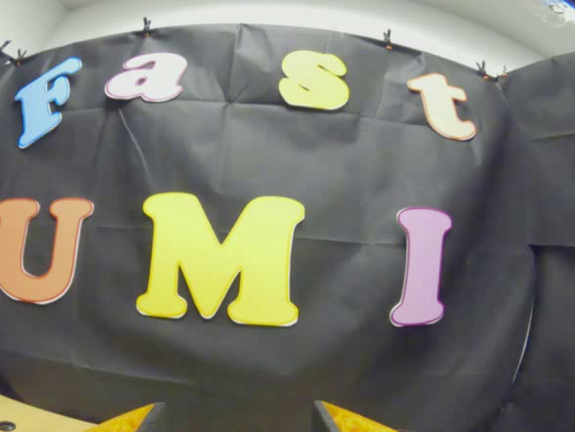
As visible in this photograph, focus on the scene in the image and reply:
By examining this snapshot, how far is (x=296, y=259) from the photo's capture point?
665 mm

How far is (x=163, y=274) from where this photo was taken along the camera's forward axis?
0.616 metres

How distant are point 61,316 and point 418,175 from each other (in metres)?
0.968

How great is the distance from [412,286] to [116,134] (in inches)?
33.12

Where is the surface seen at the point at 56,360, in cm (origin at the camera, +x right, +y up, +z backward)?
(-53.4, -36.0, -50.6)

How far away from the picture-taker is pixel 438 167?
2.615 ft

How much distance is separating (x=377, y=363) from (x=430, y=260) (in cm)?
30.1

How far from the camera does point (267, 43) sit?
0.904m

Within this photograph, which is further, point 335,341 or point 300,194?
point 300,194

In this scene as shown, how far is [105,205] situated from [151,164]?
0.515 feet

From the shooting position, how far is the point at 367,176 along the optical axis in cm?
76.5

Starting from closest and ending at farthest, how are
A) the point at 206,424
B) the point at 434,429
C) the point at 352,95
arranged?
the point at 206,424
the point at 434,429
the point at 352,95

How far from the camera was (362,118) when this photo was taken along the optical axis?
839mm

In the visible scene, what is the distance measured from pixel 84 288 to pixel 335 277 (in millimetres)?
568

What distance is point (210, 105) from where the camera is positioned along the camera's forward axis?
78.7cm

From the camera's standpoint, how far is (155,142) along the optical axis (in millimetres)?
718

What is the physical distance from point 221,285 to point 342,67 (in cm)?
84.3

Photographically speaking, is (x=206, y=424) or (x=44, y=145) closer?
(x=206, y=424)

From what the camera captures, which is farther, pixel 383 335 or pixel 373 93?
pixel 373 93

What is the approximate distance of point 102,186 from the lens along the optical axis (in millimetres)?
659

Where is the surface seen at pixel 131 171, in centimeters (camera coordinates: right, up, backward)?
(-36.7, 13.6, -68.6)

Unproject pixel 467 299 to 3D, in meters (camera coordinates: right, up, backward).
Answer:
(0.474, -0.213, -0.690)

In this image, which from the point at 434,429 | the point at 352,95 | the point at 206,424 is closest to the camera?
the point at 206,424
